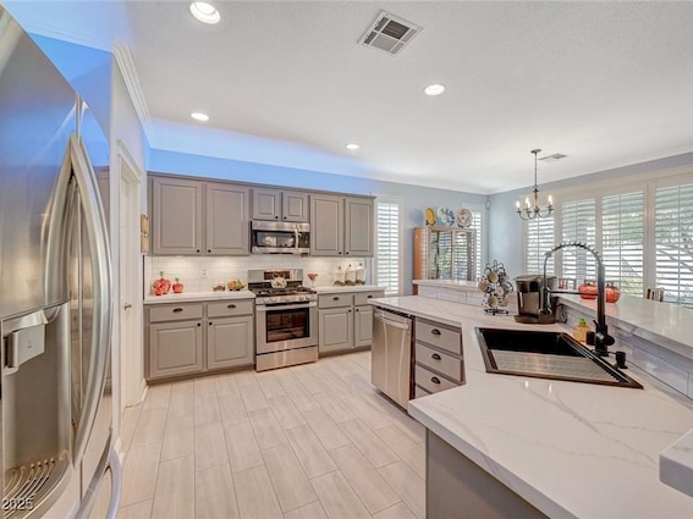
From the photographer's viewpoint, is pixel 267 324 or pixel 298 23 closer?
pixel 298 23

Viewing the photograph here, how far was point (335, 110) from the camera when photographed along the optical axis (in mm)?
2926

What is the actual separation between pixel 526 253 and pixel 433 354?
14.7 ft

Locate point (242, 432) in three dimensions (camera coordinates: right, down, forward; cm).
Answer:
(-82, 137, 247)

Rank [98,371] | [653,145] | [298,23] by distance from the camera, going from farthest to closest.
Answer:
1. [653,145]
2. [298,23]
3. [98,371]

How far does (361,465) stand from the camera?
6.77ft

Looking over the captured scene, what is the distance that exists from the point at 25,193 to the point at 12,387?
0.35 meters

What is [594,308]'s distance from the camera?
166 cm

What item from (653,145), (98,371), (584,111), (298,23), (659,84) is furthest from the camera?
(653,145)

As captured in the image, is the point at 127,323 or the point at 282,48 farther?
the point at 127,323

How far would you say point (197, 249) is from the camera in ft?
12.4

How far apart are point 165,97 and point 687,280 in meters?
6.16

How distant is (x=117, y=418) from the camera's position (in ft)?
7.22

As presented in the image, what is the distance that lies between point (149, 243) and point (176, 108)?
1508 mm

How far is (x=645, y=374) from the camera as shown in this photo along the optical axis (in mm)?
1174

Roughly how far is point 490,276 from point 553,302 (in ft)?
1.56

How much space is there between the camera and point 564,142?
3644 millimetres

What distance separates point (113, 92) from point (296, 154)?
2301 millimetres

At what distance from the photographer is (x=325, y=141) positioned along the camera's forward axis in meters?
3.68

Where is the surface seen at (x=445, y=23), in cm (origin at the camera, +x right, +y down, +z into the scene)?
(59, -140, 181)

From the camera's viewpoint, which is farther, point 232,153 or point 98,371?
point 232,153

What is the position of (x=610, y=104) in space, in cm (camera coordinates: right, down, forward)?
(238, -140, 271)

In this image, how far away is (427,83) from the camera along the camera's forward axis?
2444 mm
